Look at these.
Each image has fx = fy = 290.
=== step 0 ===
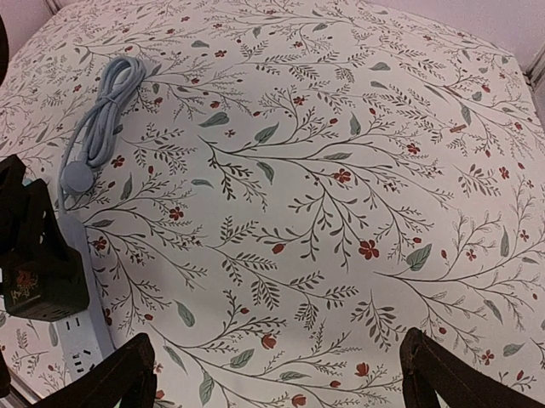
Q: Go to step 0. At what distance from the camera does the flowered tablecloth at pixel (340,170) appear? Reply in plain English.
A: Its depth is about 27.8 cm.
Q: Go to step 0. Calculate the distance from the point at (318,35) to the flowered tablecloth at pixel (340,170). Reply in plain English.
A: Best guess: 23.2 cm.
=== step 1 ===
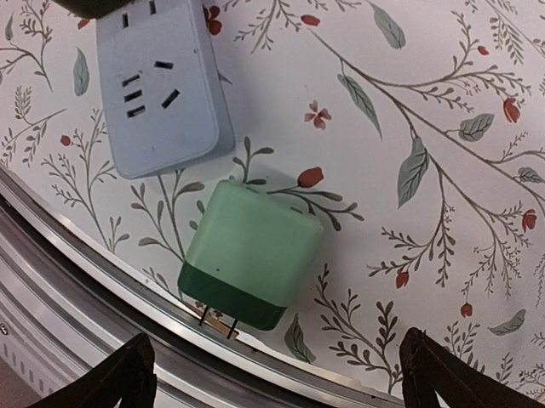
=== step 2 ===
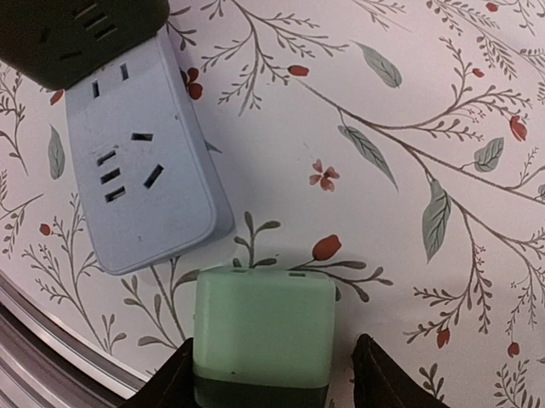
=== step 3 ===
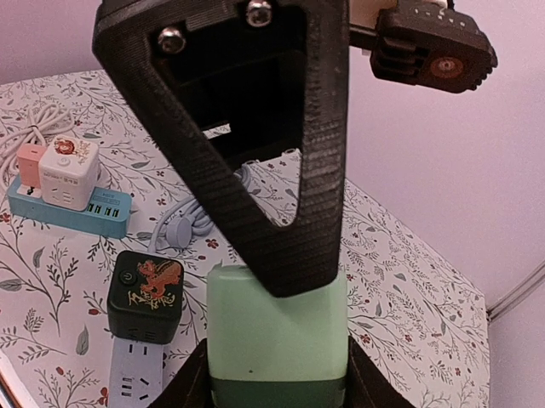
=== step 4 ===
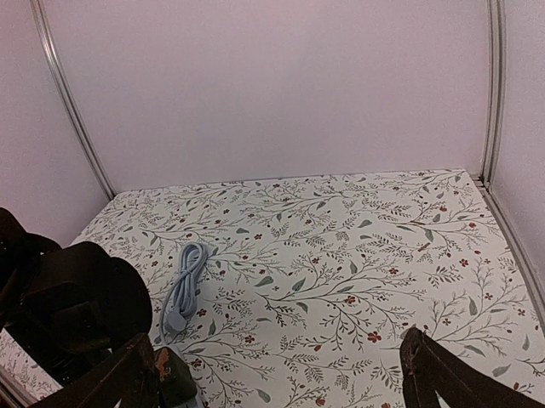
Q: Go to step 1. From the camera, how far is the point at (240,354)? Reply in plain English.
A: 14.8 cm, roughly.
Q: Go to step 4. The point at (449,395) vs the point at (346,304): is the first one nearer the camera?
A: yes
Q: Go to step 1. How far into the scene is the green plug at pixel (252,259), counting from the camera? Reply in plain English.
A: Approximately 9.5 cm.
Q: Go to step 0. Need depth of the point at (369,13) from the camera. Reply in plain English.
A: 40.2 cm or so.
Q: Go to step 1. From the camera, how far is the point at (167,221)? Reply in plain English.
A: 12.4 cm or so.
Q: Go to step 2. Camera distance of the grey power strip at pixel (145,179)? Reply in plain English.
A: Roughly 7.9 cm.
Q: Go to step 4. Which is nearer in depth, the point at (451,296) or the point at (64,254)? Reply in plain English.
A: Looks like the point at (64,254).
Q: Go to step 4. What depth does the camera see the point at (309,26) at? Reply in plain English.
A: I'd estimate 53.0 cm.
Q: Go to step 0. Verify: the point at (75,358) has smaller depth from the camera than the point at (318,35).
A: yes
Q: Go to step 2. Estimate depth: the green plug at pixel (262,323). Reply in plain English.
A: I'd estimate 7.3 cm.
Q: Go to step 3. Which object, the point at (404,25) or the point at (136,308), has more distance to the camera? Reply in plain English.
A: That's the point at (136,308).
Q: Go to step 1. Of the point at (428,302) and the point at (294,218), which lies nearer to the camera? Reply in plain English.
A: Looks like the point at (294,218).
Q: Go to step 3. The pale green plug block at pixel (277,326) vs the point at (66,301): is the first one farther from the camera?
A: no
